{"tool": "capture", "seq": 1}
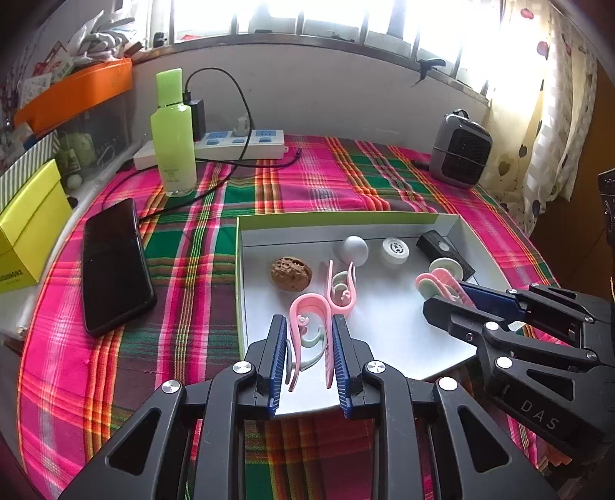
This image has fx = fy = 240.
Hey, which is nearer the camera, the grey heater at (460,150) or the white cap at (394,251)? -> white cap
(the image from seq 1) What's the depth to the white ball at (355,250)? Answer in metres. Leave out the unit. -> 0.191
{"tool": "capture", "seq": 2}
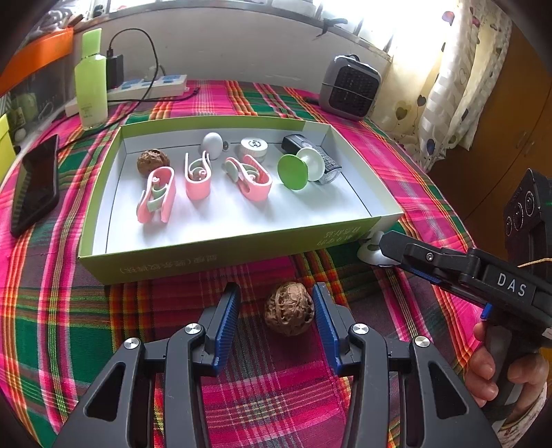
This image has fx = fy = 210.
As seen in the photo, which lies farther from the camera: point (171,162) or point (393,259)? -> point (171,162)
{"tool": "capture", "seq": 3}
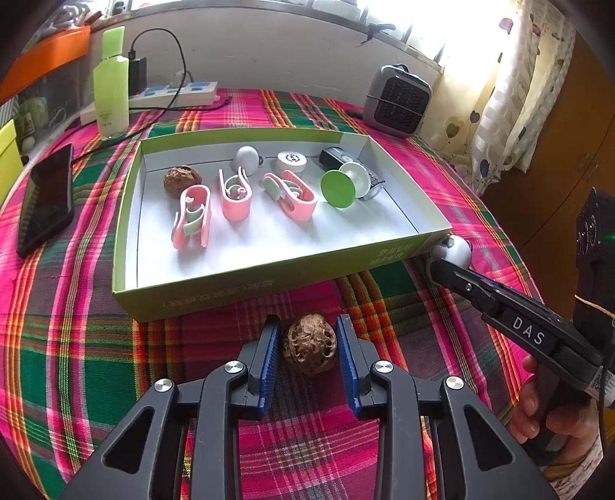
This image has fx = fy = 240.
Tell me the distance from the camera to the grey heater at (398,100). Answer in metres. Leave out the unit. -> 0.326
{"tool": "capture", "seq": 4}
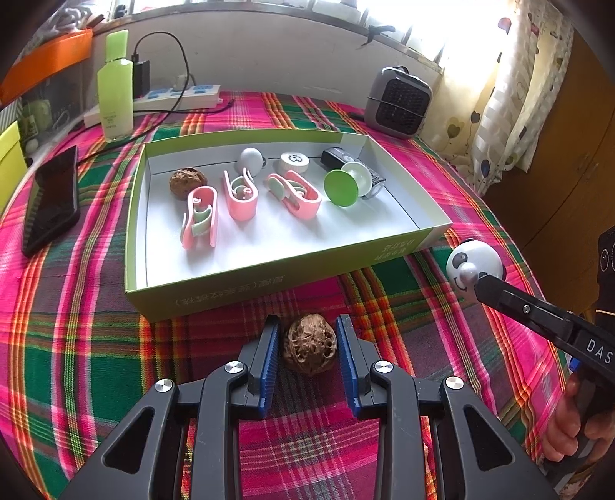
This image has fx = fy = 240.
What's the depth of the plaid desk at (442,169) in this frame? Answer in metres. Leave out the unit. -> 0.364
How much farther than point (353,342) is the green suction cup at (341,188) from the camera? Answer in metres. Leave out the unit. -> 0.095
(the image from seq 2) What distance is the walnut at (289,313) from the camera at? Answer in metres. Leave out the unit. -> 0.104
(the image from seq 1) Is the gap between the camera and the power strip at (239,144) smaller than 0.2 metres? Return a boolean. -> False
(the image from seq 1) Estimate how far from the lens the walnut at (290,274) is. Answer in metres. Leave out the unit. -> 0.164
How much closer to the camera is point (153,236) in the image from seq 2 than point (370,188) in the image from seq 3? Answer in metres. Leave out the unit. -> 0.064
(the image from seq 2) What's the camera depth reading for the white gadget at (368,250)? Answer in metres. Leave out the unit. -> 0.159
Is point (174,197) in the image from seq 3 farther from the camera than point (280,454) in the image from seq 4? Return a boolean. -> True
